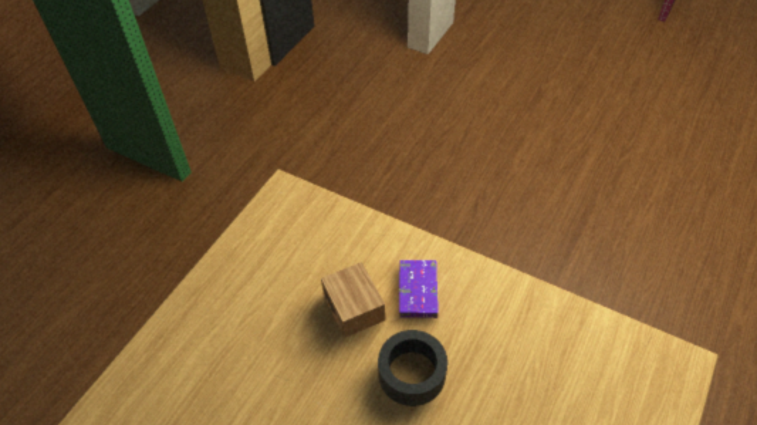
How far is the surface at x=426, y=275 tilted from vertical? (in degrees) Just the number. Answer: 90
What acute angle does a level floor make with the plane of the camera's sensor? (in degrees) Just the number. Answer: 39
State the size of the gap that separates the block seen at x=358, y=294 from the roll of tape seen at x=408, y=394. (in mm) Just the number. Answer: 52
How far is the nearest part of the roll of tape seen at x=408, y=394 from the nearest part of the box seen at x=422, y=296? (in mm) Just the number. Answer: 48
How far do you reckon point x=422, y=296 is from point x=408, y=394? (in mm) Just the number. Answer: 192
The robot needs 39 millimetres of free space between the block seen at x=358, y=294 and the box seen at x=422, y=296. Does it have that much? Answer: no
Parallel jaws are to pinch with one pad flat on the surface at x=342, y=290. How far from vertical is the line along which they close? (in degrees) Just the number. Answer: 0
